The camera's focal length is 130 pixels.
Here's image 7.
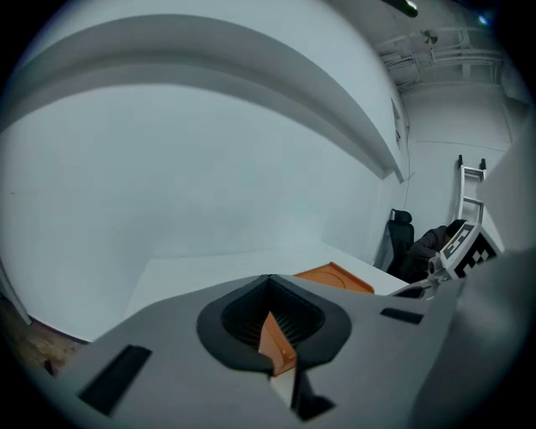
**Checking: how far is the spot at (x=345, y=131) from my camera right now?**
Around 0.640 m.

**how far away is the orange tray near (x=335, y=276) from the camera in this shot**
Around 0.267 m.

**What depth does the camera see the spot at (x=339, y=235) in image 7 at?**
Around 0.800 m.

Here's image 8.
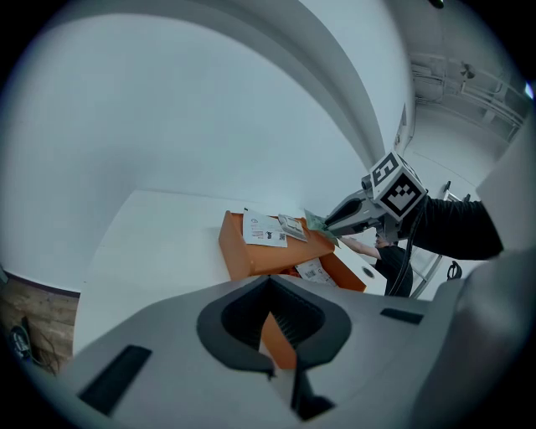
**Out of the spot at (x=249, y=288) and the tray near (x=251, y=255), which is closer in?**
The spot at (x=249, y=288).

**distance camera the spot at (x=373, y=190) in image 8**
Around 0.162 m.

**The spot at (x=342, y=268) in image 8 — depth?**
Around 0.274 m.

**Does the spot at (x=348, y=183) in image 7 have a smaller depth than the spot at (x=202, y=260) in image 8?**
No.

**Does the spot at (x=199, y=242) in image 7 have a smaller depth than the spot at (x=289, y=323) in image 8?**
No.

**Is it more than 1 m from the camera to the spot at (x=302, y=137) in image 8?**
No.

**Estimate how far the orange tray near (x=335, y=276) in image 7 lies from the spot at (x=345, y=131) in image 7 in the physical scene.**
Around 0.835 m.

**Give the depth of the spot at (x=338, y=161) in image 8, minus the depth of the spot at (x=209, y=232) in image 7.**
0.374 m.

